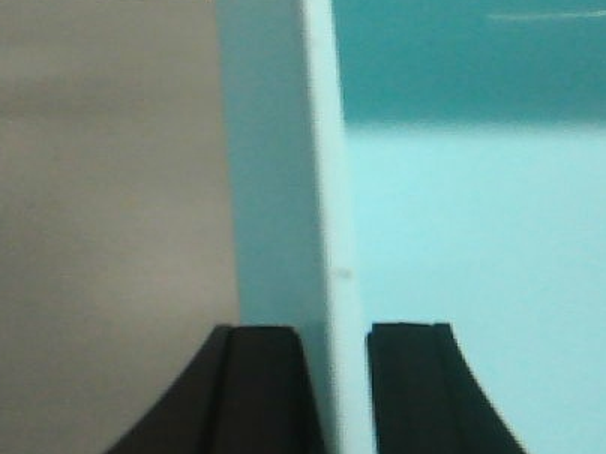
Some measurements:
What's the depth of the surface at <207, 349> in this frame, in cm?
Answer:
10.6
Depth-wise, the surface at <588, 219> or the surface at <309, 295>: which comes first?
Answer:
surface at <309, 295>
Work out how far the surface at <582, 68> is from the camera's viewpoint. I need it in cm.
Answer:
25.0
